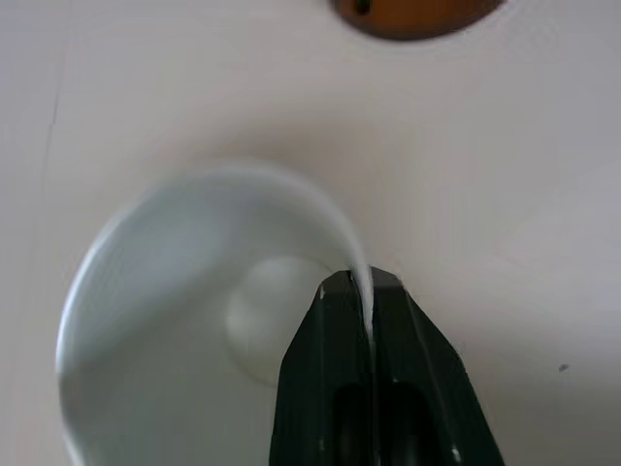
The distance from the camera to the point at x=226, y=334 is 13.2 cm.
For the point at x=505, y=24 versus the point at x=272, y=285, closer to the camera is the point at x=272, y=285.
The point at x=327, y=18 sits 19.4 cm from the camera.
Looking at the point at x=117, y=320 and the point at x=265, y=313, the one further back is the point at x=265, y=313.
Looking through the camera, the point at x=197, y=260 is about 11.3 cm away.
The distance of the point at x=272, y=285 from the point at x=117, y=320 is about 5.1 cm.
